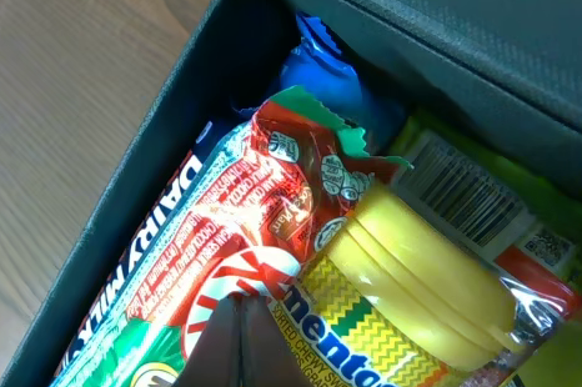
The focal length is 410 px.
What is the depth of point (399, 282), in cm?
8.4
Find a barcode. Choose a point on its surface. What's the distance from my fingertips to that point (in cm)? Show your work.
Where the fingertips would meet: at (234, 327), depth ≈ 9.5 cm
Barcode: at (447, 181), depth ≈ 12.1 cm
Forward = object depth - fingertip depth = 12.1 - 9.5 = 2.6 cm
Right of the fingertips ≈ 6.4 cm
Down from the fingertips ≈ -3.4 cm
Straight-line distance = √(forward² + right² + down²) = √(2.6² + 6.4² + (-3.4)²) = 7.7 cm
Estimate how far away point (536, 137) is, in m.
0.085
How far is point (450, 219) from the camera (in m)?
0.121
